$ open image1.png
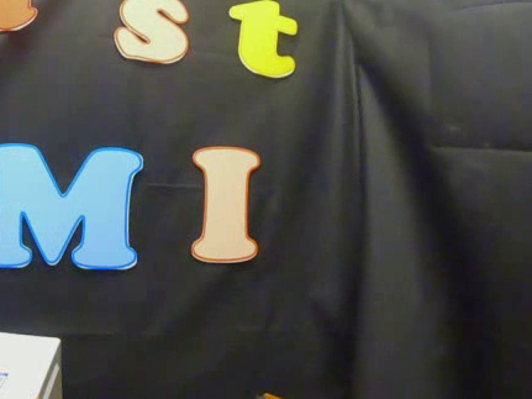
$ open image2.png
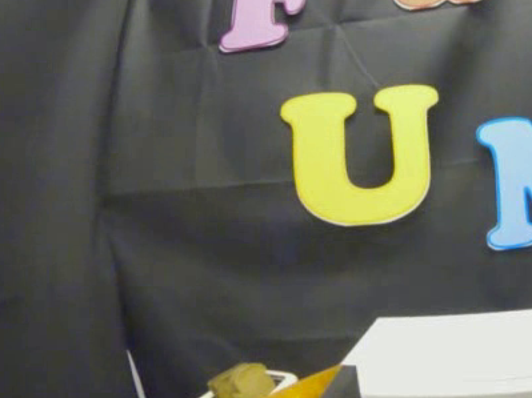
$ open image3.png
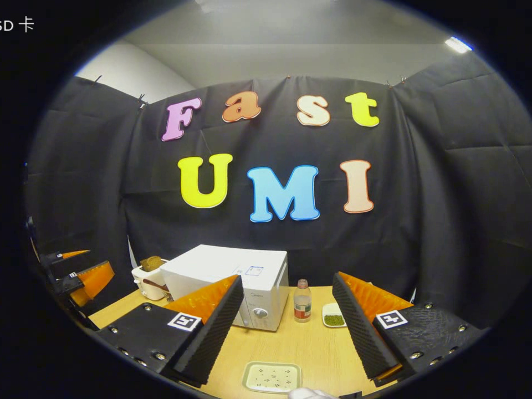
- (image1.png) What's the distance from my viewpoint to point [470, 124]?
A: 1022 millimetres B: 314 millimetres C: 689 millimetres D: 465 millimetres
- C
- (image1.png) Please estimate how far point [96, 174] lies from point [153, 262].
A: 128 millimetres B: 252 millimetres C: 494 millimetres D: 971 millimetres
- B
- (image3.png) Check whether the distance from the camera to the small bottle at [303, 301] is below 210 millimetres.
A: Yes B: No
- B
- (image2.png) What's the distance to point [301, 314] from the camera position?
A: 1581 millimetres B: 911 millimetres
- B
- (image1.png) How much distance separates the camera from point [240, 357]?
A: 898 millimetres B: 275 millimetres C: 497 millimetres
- A
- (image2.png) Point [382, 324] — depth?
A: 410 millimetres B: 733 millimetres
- B
